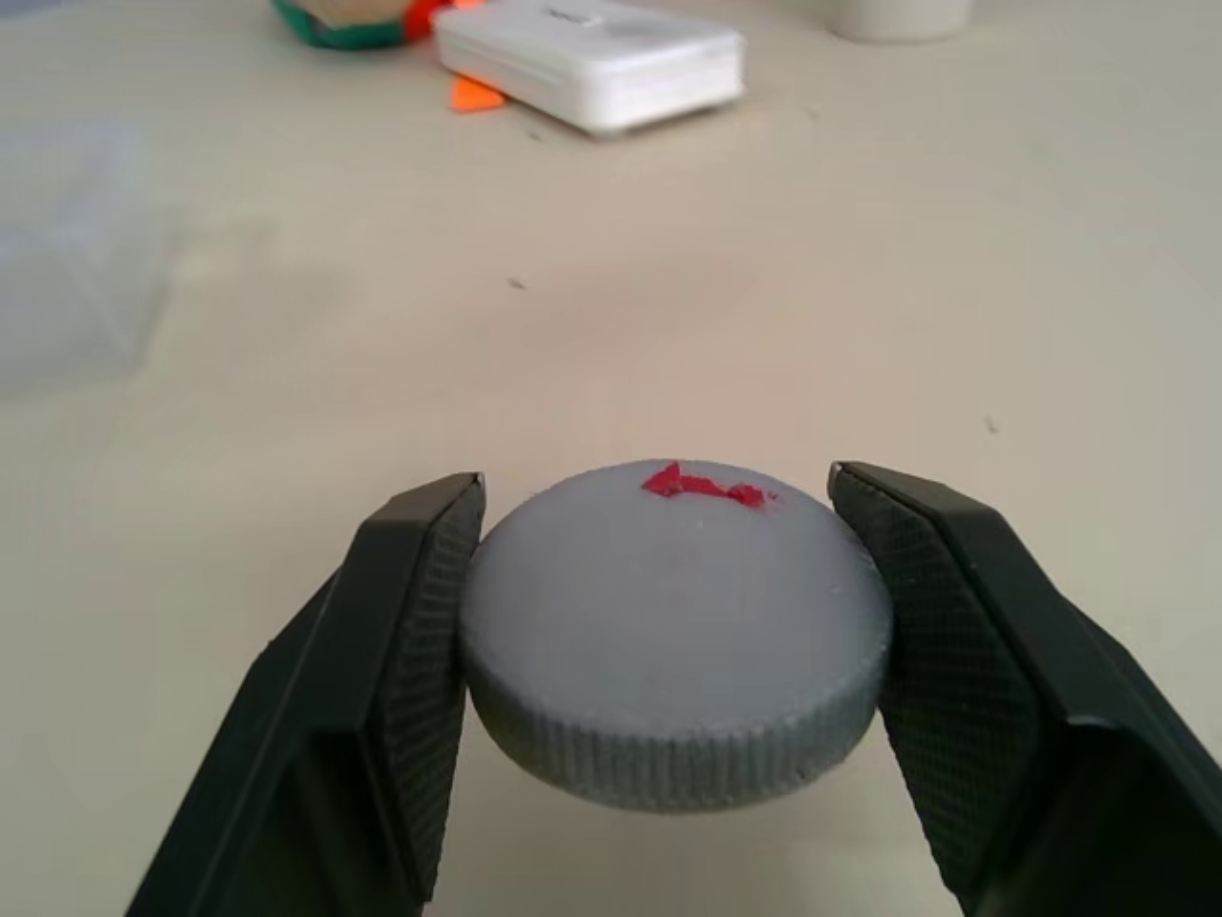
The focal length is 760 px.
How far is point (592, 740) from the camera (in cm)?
6.6
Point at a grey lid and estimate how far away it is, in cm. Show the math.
Pixel: (678, 633)
Endpoints: (463, 637), (890, 637)
Span in pixels = 890 - 463 = 427 px
Physical span ≈ 4.3 cm
Depth = focal length * physical span / span in pixels = 760 * 4.3 / 427 = 7.7 cm
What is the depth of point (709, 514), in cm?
9.0
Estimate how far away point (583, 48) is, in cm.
32.1
